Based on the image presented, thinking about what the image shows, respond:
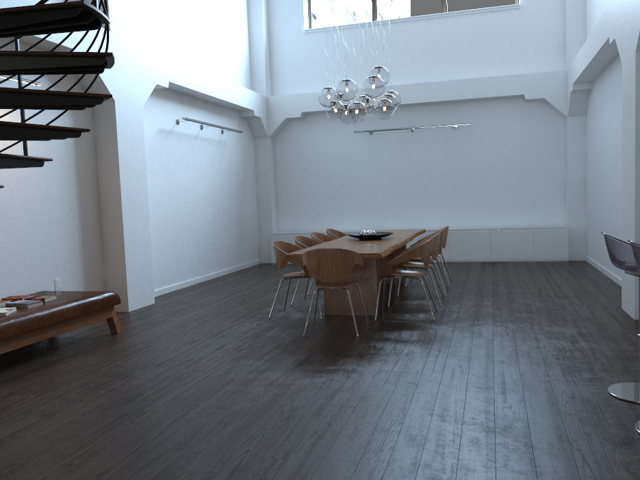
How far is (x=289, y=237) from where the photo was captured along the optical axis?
12.1 m

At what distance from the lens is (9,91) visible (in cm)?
373

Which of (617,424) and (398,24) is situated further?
(398,24)

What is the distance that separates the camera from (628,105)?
6.02 metres

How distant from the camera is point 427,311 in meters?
6.72

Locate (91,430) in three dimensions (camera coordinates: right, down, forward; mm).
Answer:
(-1336, 1112, 3527)

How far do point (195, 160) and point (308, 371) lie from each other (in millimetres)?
6047

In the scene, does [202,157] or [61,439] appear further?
[202,157]

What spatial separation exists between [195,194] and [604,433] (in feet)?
25.2

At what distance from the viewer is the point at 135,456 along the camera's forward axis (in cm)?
314

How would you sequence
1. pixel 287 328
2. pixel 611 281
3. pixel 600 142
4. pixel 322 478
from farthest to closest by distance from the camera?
pixel 600 142, pixel 611 281, pixel 287 328, pixel 322 478

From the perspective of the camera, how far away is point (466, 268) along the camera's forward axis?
10310 mm

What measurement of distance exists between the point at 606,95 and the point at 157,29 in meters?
6.54

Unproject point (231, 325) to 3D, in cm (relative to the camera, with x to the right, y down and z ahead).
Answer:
(-93, 90, 636)

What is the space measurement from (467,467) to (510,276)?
6.65 meters

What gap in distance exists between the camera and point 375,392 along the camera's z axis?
4.01m

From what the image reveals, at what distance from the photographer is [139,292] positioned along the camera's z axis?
25.1 ft

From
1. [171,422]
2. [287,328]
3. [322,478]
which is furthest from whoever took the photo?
[287,328]

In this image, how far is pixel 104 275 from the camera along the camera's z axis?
7.44 meters

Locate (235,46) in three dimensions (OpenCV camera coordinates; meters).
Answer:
(-1.59, -3.64, 11.49)

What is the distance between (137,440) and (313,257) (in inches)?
106

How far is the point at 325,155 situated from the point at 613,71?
5.58 meters

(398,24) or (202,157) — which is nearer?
(202,157)
